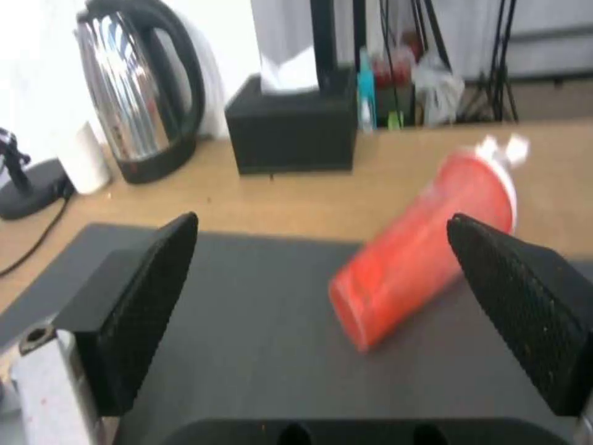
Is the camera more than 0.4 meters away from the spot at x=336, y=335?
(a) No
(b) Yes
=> (a) No
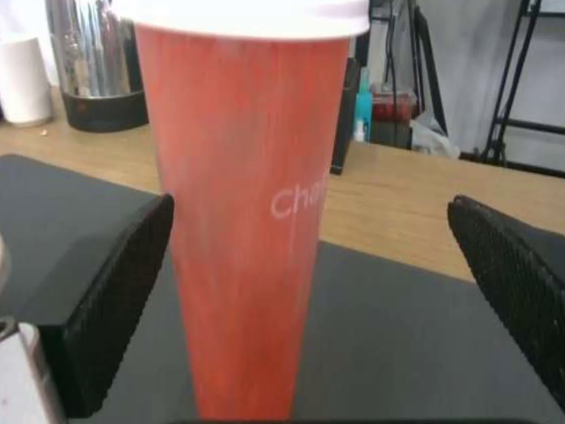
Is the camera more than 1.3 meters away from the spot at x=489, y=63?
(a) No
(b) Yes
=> (b) Yes
